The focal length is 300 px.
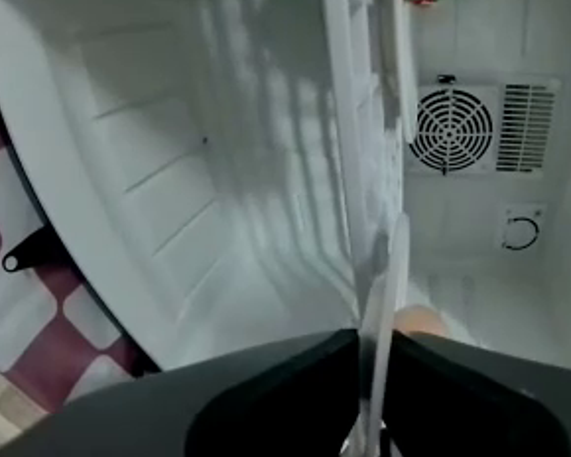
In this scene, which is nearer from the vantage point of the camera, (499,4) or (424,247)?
(499,4)

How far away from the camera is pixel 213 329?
33.9 centimetres

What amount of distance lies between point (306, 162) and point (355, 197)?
0.224 meters

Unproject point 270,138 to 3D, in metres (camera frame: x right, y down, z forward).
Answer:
(-0.018, -0.097, 0.320)

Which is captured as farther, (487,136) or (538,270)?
(538,270)

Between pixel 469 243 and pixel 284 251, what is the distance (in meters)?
0.239

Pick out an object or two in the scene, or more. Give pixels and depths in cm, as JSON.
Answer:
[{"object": "round fan grille", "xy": [449, 129], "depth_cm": 22.2}]

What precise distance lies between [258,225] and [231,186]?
67 millimetres

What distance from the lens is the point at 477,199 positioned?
0.852 ft

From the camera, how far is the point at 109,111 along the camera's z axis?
21.8 cm

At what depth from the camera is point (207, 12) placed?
262 millimetres

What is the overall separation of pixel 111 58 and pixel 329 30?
0.672 feet

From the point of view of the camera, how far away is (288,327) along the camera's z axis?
32.2 cm

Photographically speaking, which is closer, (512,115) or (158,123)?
(512,115)

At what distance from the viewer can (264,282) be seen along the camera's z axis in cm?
38.6

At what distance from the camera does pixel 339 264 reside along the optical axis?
37.5 cm

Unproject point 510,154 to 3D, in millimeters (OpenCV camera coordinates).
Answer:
(207, -66, 217)

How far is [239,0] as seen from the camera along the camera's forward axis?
0.805 feet
